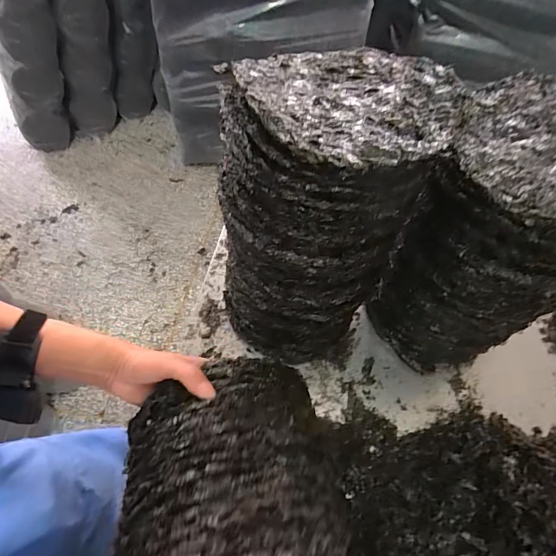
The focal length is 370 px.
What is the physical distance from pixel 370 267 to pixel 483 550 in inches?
14.11

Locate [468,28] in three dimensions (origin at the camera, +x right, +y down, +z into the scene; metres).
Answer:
(0.849, -1.109, 1.655)

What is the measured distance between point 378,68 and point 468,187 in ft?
0.478

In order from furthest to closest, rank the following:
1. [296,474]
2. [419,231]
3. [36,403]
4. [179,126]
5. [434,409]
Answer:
[179,126], [434,409], [419,231], [36,403], [296,474]

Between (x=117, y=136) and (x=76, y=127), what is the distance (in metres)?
0.227

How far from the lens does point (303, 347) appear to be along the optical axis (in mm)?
553

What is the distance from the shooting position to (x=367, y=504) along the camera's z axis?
18.87 inches

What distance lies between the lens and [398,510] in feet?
1.515

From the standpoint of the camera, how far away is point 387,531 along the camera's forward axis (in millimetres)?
455

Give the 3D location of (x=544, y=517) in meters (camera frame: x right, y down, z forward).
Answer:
(0.315, 0.284, 0.440)

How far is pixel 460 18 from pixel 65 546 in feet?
6.991

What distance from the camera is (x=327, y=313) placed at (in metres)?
0.455

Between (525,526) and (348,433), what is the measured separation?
22.7cm

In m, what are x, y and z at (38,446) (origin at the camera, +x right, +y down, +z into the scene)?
(-0.263, 0.185, 0.408)

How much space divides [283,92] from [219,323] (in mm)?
404

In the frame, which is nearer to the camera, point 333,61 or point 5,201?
point 333,61

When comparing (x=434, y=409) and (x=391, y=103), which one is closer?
(x=391, y=103)

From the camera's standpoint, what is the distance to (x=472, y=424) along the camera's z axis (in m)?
0.537

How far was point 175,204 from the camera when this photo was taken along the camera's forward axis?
184.8 cm

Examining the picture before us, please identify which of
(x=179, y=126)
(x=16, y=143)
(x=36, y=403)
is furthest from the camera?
(x=16, y=143)

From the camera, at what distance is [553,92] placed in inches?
14.36

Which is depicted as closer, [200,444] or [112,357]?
[200,444]

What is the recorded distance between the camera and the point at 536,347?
602 millimetres
